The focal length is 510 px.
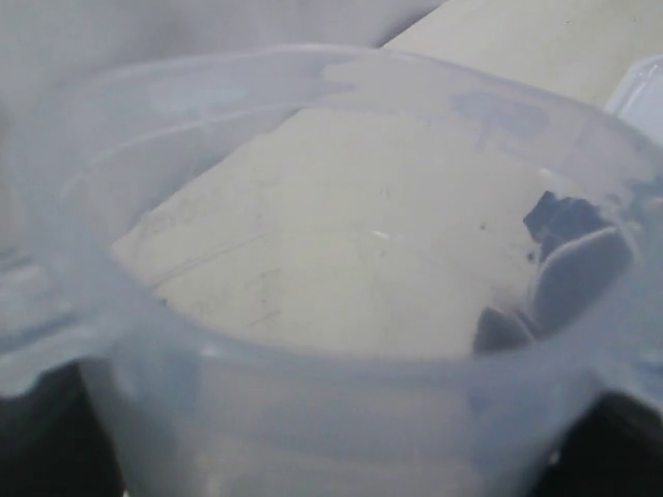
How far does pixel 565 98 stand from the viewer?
0.395m

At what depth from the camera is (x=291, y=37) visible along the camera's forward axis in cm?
48.2

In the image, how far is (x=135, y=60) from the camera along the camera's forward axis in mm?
389

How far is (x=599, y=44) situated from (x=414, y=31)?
0.640ft

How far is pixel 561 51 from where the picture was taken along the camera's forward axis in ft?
1.491

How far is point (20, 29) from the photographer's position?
0.331 meters

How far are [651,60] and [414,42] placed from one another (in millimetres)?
229

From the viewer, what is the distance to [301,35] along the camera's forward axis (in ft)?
1.607

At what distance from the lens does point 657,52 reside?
412mm

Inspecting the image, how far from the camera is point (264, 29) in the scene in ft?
1.508

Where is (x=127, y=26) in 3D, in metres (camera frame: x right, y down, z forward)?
(-0.148, -0.146, 0.378)

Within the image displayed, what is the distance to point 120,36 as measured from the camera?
377 mm

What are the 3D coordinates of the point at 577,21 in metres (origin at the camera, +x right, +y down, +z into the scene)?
(0.234, -0.193, 0.487)

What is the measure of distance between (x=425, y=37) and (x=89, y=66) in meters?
0.342

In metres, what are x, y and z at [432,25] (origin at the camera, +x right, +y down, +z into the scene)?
(0.114, -0.222, 0.570)

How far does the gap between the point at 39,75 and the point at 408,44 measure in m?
0.359
